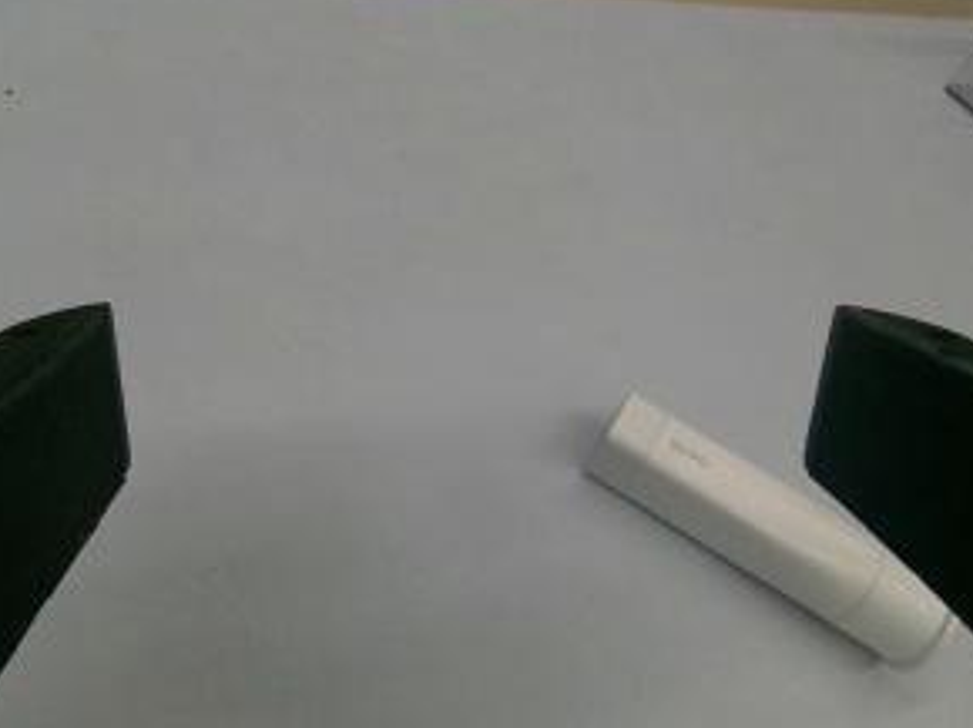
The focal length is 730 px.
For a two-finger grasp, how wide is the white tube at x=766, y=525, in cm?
2.5 cm
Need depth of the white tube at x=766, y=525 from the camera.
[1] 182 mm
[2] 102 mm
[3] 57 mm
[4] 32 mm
[1]
